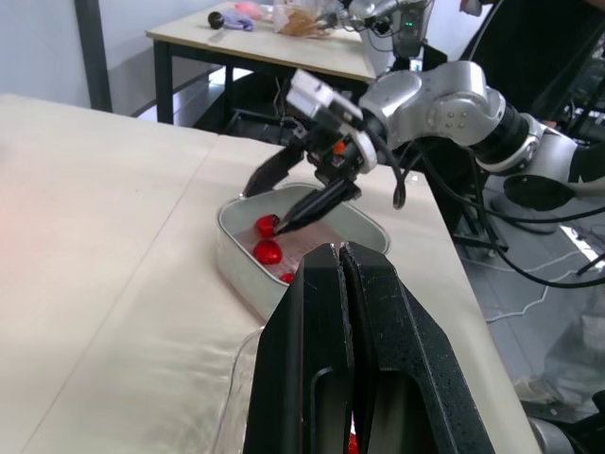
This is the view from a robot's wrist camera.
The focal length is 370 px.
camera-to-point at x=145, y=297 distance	0.375 m
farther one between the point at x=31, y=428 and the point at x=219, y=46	the point at x=219, y=46
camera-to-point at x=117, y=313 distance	0.355 m
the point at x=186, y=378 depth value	0.311 m
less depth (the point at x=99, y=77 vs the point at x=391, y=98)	the point at x=391, y=98
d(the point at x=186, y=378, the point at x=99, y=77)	1.073 m
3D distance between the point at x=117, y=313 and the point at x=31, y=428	0.110 m
